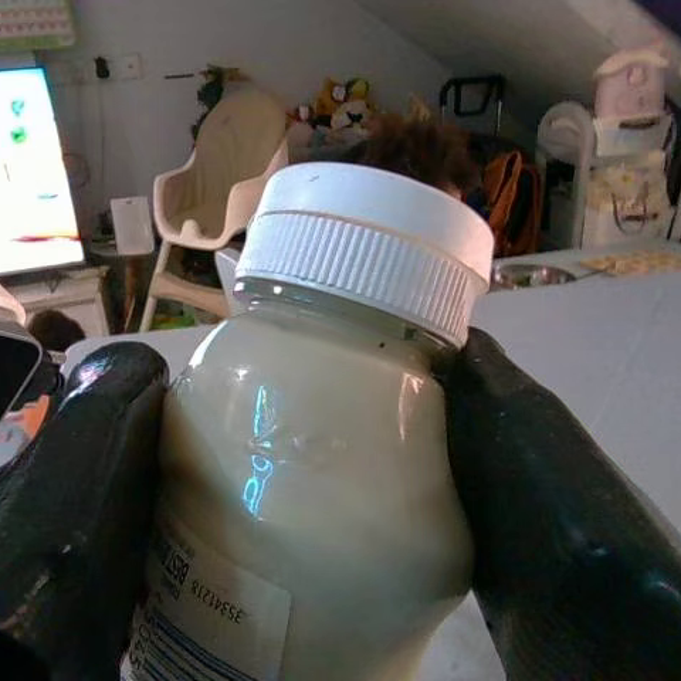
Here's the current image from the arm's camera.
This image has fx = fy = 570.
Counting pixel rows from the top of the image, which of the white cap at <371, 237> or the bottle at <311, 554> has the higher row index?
the bottle
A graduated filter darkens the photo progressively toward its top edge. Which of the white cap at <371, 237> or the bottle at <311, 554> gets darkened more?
the white cap
